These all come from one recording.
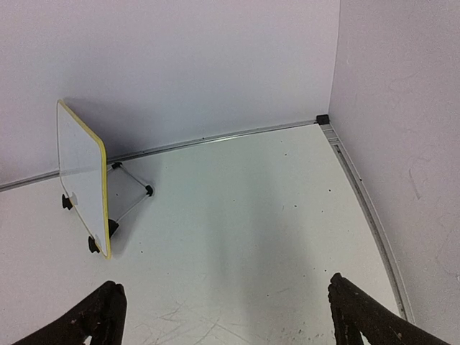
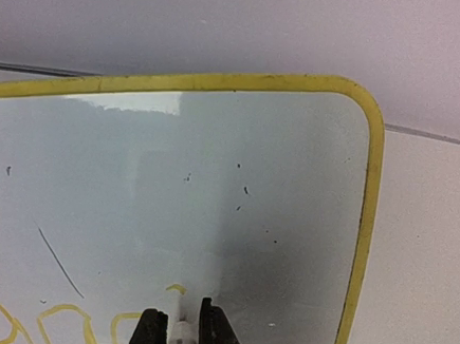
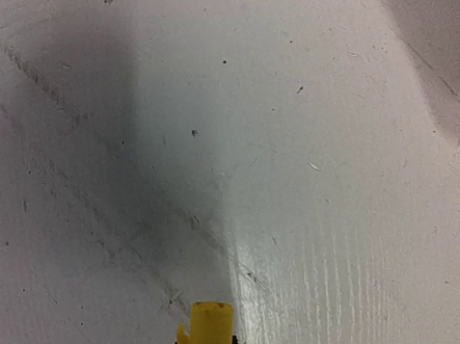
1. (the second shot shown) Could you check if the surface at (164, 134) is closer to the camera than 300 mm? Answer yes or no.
yes
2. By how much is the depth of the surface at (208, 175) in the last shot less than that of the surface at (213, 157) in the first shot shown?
407 mm
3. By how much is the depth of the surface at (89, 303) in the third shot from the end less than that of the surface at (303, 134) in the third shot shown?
54 mm
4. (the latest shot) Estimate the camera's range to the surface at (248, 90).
122 mm
